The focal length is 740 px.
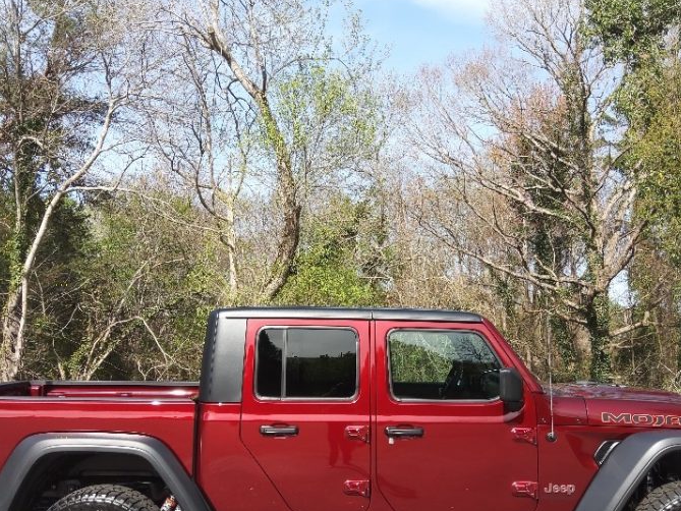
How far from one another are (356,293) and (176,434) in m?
9.39

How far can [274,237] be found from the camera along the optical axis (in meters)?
16.5

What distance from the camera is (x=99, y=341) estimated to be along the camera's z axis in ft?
58.1

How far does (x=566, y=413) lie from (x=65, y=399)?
9.63ft

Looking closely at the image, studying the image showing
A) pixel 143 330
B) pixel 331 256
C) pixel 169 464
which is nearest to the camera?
pixel 169 464

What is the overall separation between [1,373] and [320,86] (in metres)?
8.69

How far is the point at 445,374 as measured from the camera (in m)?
4.58

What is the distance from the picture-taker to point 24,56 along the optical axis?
16319 mm

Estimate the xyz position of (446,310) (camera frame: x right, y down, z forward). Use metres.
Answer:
(0.65, 0.34, 4.52)

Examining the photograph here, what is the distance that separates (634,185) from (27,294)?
14046 millimetres

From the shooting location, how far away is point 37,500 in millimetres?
4370

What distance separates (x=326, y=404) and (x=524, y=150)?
55.2ft

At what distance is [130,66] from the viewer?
17.4 meters

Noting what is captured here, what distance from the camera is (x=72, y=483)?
4399 mm

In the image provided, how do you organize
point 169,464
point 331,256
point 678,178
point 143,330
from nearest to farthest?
point 169,464 < point 678,178 < point 331,256 < point 143,330

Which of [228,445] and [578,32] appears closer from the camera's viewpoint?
[228,445]

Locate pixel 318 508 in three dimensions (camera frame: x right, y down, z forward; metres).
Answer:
(-0.13, 1.46, 4.16)

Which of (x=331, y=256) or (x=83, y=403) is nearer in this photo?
(x=83, y=403)

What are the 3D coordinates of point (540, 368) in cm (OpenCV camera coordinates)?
(494, 282, 1809)

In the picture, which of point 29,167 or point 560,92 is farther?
point 560,92

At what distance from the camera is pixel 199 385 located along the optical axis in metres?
4.88

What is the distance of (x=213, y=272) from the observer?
1567 cm

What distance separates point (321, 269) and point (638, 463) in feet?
34.7
